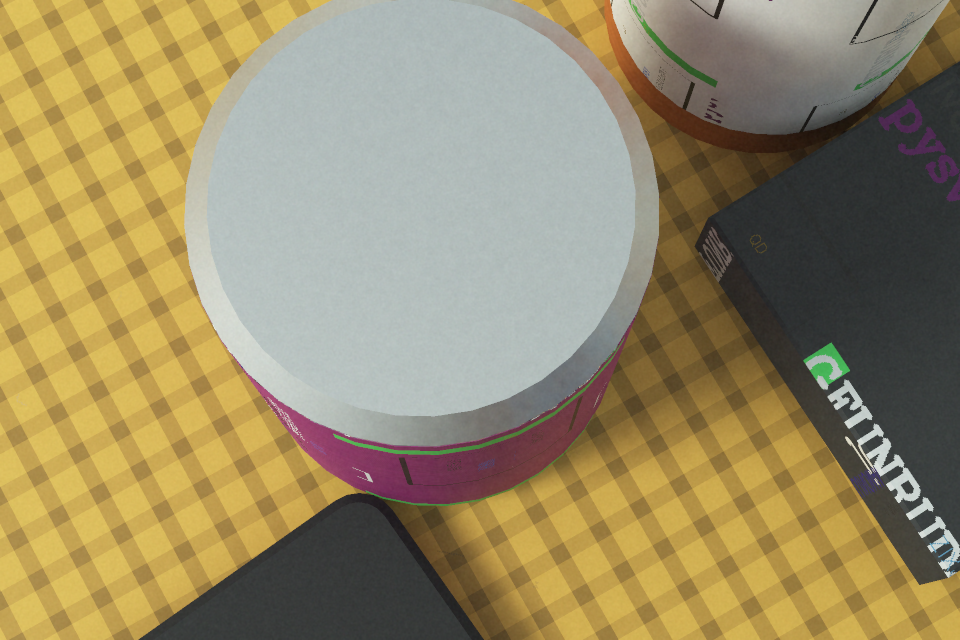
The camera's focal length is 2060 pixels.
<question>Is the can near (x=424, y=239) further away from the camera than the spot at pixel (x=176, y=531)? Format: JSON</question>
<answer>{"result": false}</answer>
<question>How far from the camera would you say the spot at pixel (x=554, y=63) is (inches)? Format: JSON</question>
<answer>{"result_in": 12.6}</answer>
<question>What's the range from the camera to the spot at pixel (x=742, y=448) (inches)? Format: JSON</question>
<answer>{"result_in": 16.6}</answer>
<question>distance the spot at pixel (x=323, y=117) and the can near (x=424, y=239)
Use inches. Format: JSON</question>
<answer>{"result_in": 1.0}</answer>
